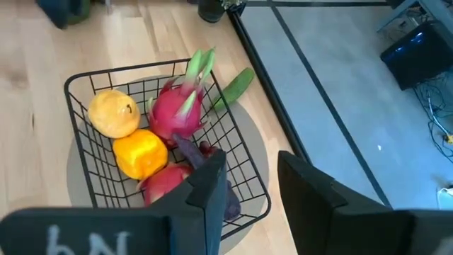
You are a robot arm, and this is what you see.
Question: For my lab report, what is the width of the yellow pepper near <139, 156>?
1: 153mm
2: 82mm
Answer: 2

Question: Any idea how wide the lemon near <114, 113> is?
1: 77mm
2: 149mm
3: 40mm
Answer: 1

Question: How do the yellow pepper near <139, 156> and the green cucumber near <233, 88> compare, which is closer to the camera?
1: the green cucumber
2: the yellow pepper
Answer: 2

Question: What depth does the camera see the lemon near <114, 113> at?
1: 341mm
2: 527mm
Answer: 1

